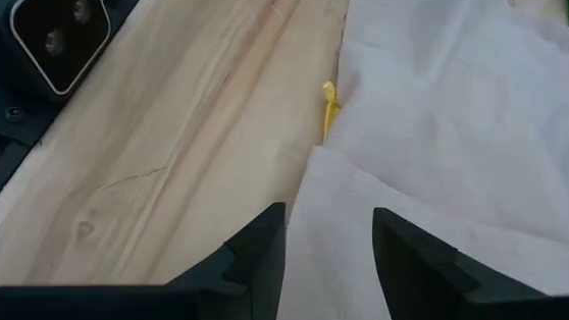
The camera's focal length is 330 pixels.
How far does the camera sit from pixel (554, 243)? 18.7 cm
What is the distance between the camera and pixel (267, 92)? 17.8 cm
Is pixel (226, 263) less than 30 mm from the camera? no
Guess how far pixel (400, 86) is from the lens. 20.5 cm
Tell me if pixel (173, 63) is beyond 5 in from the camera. yes
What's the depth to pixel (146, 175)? 14.5 cm
